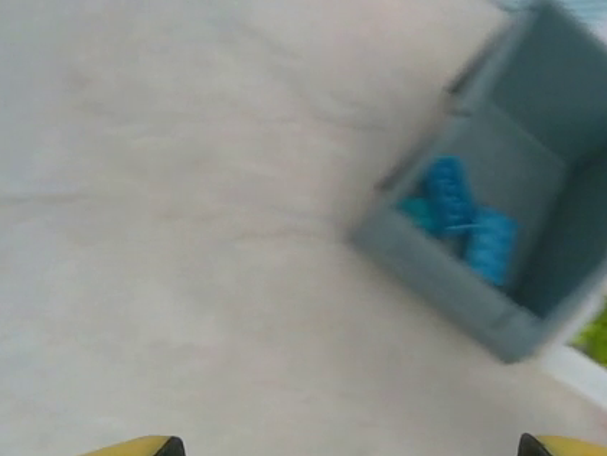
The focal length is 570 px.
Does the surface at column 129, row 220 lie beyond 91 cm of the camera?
no
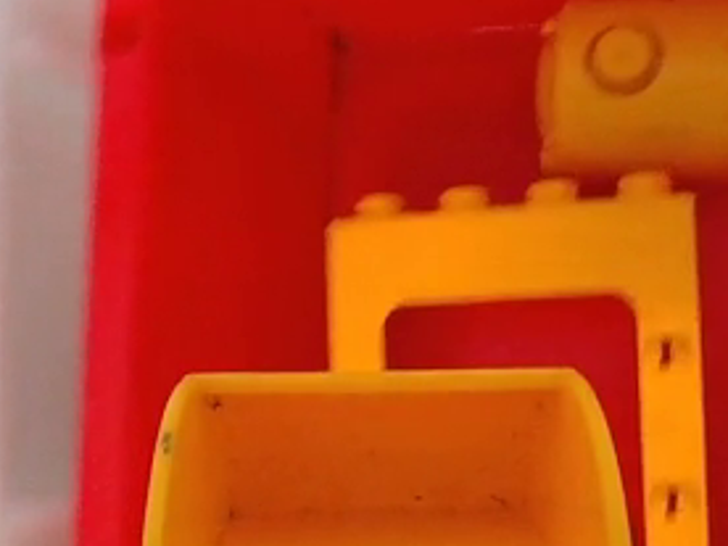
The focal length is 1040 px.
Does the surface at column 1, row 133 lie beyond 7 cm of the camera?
yes
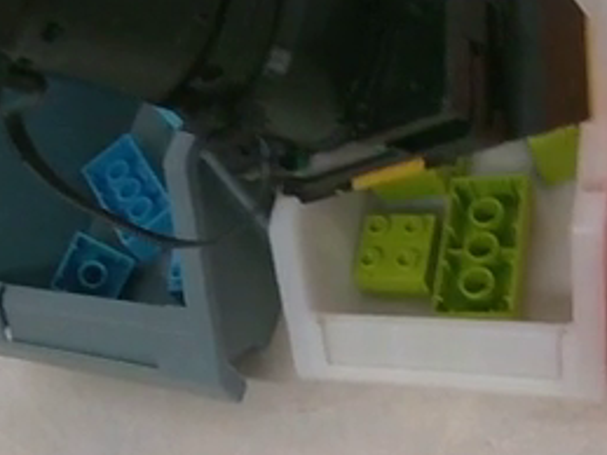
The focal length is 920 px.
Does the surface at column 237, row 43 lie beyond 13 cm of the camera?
yes
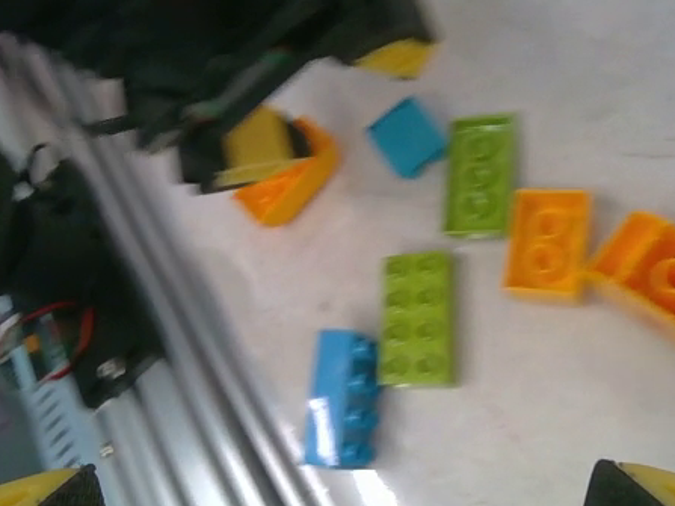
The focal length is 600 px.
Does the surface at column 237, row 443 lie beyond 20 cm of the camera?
yes
